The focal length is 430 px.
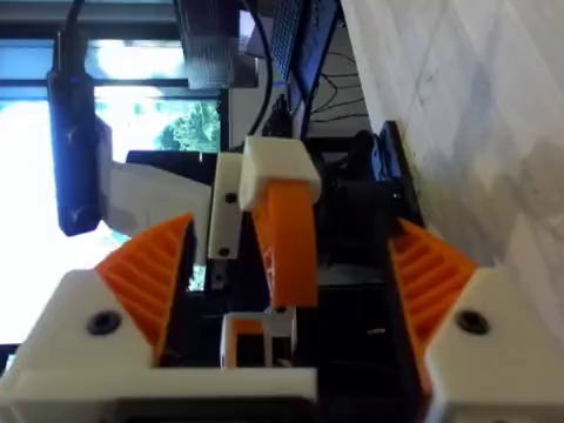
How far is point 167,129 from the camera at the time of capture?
10.152 feet

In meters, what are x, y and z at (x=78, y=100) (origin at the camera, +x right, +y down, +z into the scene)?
(-0.142, -0.077, 0.296)

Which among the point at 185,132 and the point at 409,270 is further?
the point at 185,132

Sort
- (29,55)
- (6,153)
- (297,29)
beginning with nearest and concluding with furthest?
1. (297,29)
2. (6,153)
3. (29,55)

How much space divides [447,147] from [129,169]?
0.838 ft

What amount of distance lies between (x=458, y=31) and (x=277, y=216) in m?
0.25

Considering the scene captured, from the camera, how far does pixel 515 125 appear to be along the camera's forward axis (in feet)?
0.89

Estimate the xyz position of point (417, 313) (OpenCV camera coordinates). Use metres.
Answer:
(0.047, 0.035, 0.150)

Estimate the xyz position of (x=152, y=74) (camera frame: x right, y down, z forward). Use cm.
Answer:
(-96.2, -101.6, 315.9)

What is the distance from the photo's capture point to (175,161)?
1.098ft

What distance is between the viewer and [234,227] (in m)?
0.27

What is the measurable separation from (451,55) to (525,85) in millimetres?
103

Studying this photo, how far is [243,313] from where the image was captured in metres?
0.30

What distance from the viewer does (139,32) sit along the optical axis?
10.169 feet

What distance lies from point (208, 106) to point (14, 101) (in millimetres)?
1302

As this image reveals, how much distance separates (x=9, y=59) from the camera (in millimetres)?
2922

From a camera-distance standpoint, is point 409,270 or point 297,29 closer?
point 409,270

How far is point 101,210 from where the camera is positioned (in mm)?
325

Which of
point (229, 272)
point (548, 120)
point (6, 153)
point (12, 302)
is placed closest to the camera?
point (548, 120)

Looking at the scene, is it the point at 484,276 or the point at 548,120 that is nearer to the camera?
the point at 484,276

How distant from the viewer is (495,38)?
0.948 feet

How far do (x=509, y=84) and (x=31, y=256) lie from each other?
265.2 centimetres

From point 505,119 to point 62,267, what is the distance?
2545mm
